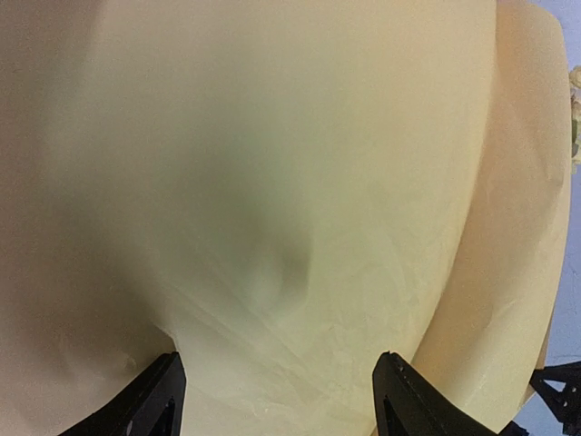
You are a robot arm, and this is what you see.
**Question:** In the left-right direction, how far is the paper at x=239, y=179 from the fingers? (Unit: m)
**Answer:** Left: 0.014 m

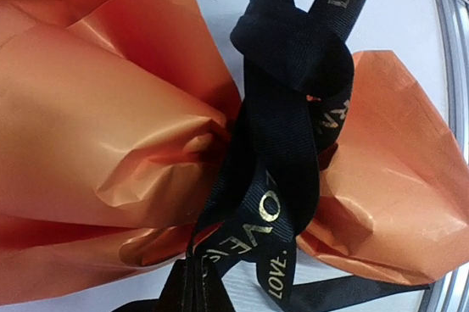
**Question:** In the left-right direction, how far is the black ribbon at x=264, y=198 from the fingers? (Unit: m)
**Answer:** Right: 0.022 m

